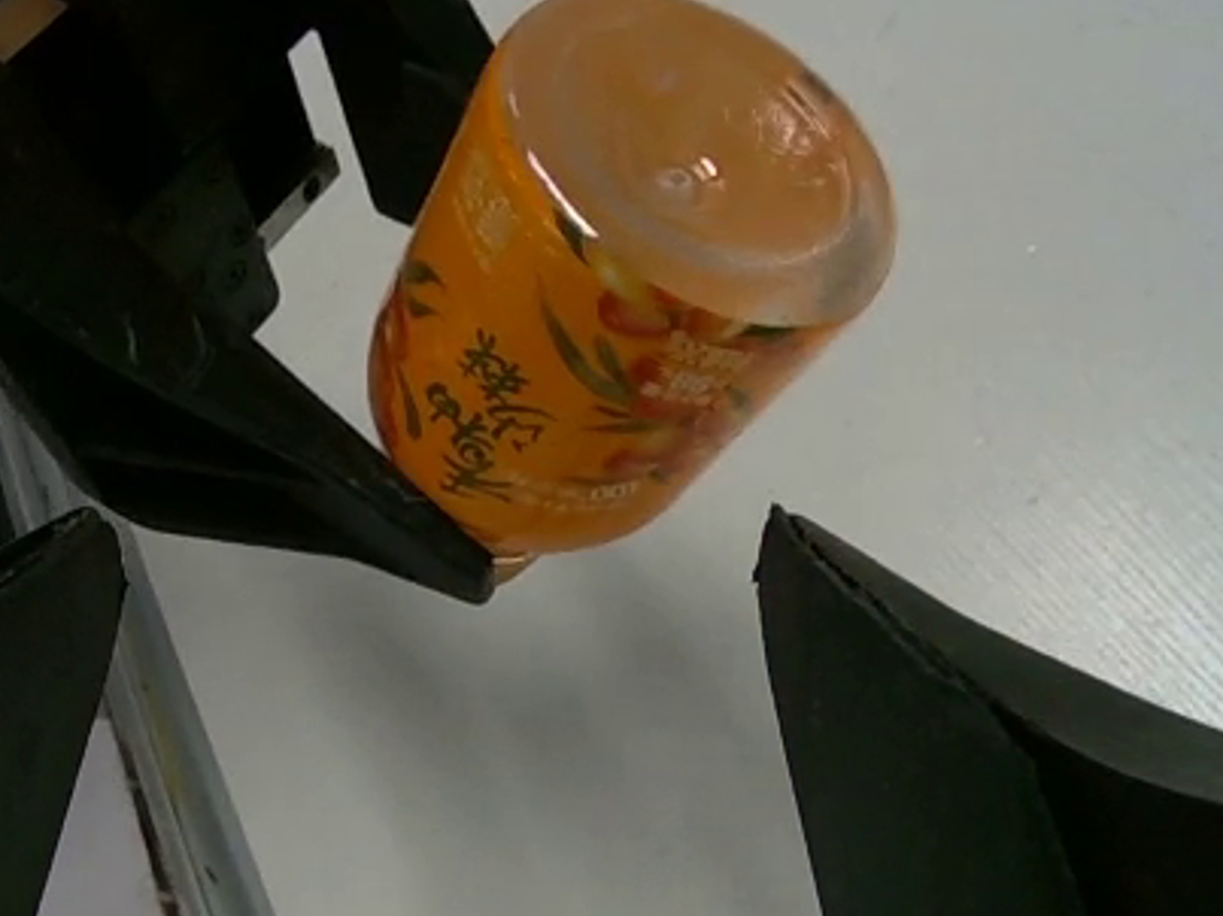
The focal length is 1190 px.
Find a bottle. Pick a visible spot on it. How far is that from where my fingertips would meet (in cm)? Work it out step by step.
Where the fingertips would meet: pixel (438, 539), depth ≈ 14.9 cm
Bottle: pixel (653, 222), depth ≈ 15.2 cm
Forward = object depth - fingertip depth = 15.2 - 14.9 = 0.3 cm
Right of the fingertips ≈ 2.7 cm
Down from the fingertips ≈ -4.0 cm
Distance = √(forward² + right² + down²) = √(0.3² + 2.7² + (-4.0)²) = 4.8 cm
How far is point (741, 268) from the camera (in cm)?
15.3
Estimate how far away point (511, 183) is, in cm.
15.3
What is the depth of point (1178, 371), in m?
0.36
